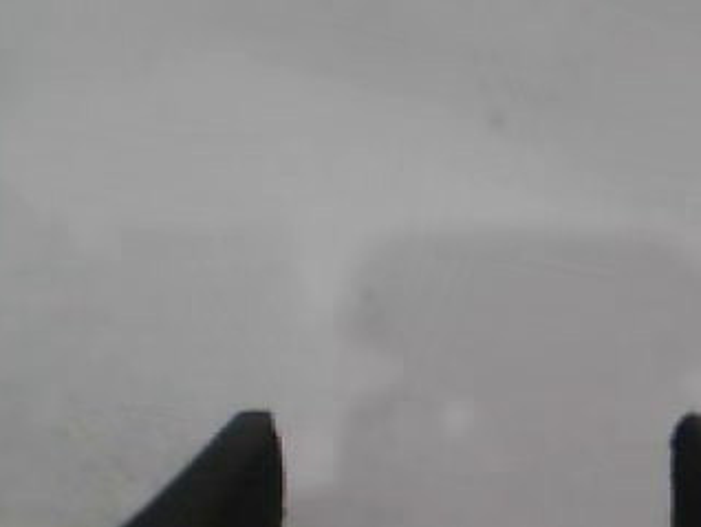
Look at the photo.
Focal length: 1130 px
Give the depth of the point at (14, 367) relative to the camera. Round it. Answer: 31 centimetres
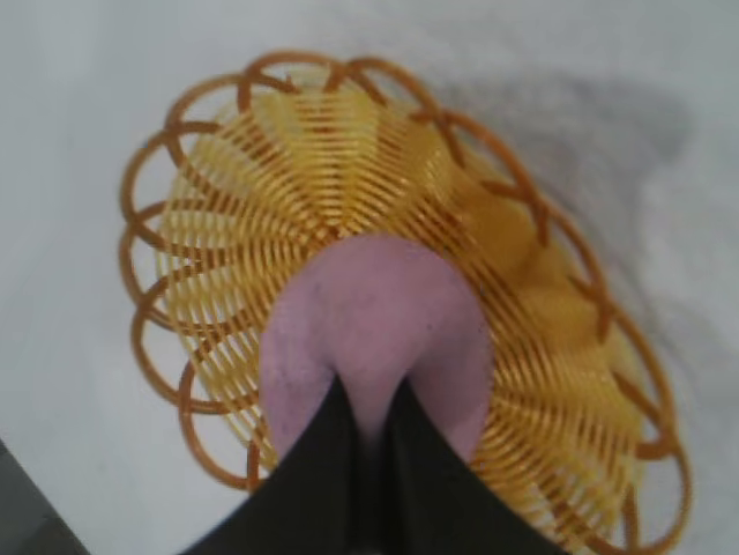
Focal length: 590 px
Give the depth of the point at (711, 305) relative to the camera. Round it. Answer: 17 centimetres
